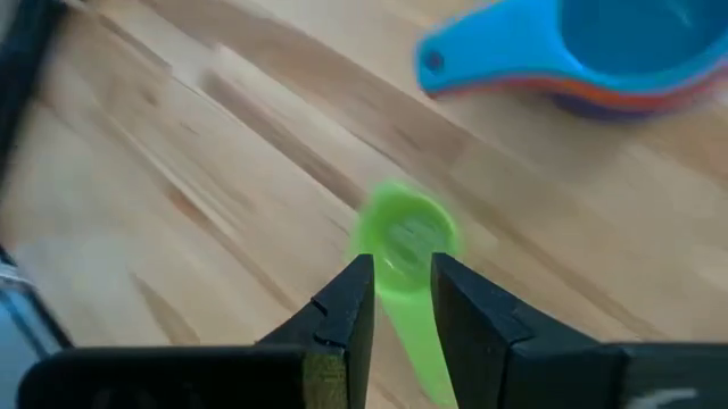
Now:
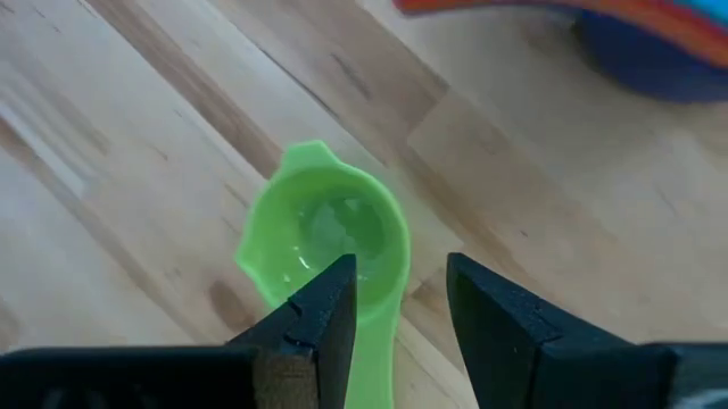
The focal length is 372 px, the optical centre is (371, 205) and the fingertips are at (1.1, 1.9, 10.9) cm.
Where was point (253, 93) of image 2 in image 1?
[342, 157]
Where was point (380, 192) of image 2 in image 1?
[436, 210]
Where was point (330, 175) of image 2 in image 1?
[401, 200]
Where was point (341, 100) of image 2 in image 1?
[400, 153]
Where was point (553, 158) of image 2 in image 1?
[554, 173]
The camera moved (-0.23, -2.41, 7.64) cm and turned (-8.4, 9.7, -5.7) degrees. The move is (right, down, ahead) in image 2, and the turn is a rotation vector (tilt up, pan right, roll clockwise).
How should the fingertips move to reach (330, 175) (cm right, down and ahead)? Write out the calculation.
Match in image 1: (401, 200)
Lens distortion: small
With the camera's turn undone = (401, 200) rotated by (8.4, -9.7, 5.7) degrees = (341, 145)
Shift in y = 145 - 175 = -30 px
Pixels from centre = 145 - 205 = -60 px
Depth = (focal length * move down - pixels from centre * move ahead) / shift = (372 * (-2.41) - (-60) * 7.64) / (-30) = (-896.52 - (-458.4)) / (-30) = -438.12 / (-30) = 14.6 cm
Right of the camera = (x - centre x) * depth / focal length = (330 - 371) * 14.6 / 372 = -1.6 cm
Down from the camera = (y - centre y) * depth / focal length = (175 - 205) * 14.6 / 372 = -1.2 cm
Offset = (right, down, depth) - fingertips = (-1.6, -1.2, 14.6) - (1.1, 1.9, 10.9) = (-2.7, -3.1, 3.7) cm
Between the fingers? no
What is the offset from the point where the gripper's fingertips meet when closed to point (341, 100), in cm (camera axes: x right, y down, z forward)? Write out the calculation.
Match in image 1: (400, 153)
Lens distortion: small
With the camera's turn undone = (400, 153) rotated by (8.4, -9.7, 5.7) degrees = (345, 96)
Shift in x = 345 - 341 = 4 px, too small to triangulate
Depth ≈ 16.8 cm
Right of the camera = (x - centre x) * depth / focal length = (341 - 371) * 16.8 / 372 = -1.4 cm
Down from the camera = (y - centre y) * depth / focal length = (100 - 205) * 16.8 / 372 = -4.7 cm
Offset = (right, down, depth) - fingertips = (-1.4, -4.7, 16.8) - (1.1, 1.9, 10.9) = (-2.5, -6.6, 5.9) cm
Between the fingers? no
